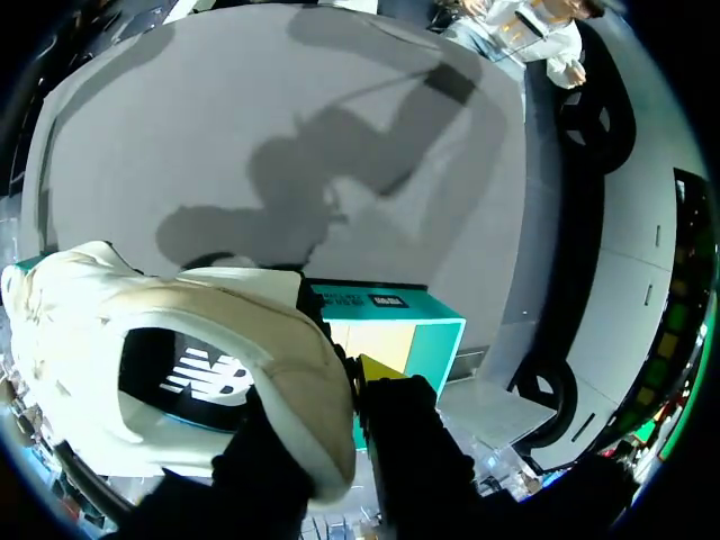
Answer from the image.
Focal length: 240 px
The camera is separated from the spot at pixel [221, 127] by 31.3 cm.
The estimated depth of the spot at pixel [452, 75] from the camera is 36.7 cm.
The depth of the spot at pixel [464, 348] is 54.0 cm.
